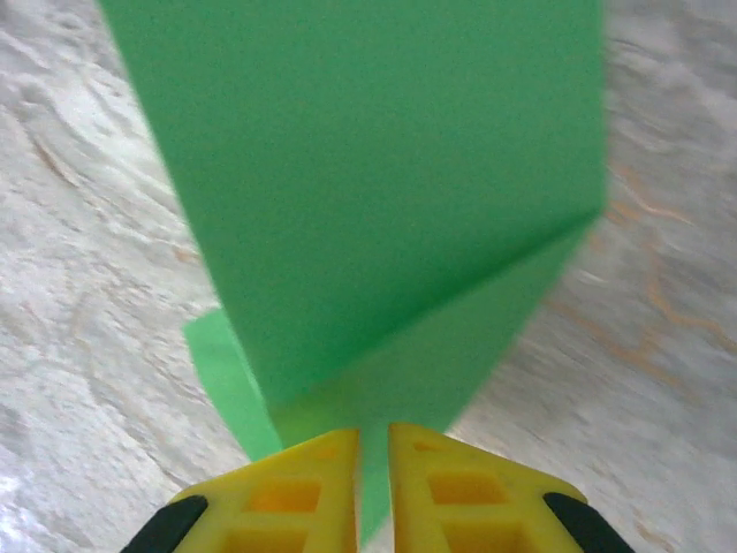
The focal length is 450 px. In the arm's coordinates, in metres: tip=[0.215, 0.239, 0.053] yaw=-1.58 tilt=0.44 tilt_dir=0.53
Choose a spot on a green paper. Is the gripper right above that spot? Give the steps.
Green paper: pixel (380, 207)
Where the gripper would land: (405, 389)
Gap right in the picture ≈ 0.004 m
Gap up in the picture ≈ 0.049 m
Picture right, in the arm's axes = (cos(yaw), sin(yaw)) = (cos(-1.58), sin(-1.58)) = (-0.009, -1.000)
Picture up, in the arm's axes = (-sin(yaw), cos(yaw)) = (1.000, -0.009)
Move = gap right · picture right + gap up · picture up = 0.004 · (-0.009, -1.000) + 0.049 · (1.000, -0.009) = (0.049, -0.004) m
New position = tip + move = (0.215, 0.239) + (0.049, -0.004) = (0.264, 0.235) m
Distance to move = √(0.049² + (-0.004)²) = 0.049 m
Lined up (within 0.02 m)? 0.049 ≥ 0.02, so no
